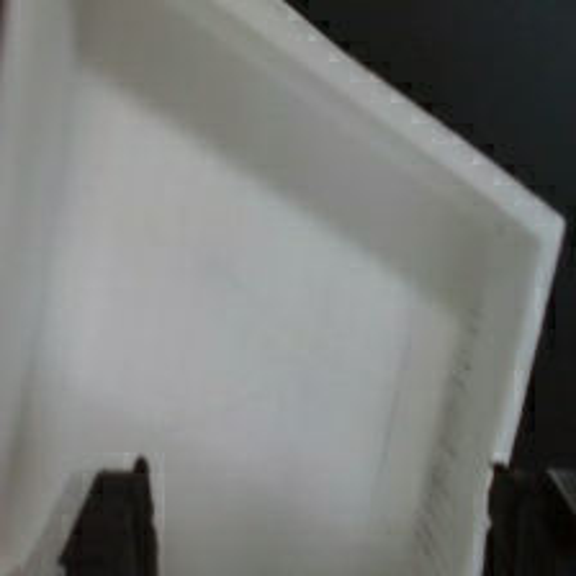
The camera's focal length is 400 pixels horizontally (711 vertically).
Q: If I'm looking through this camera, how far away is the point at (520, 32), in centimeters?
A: 16.7
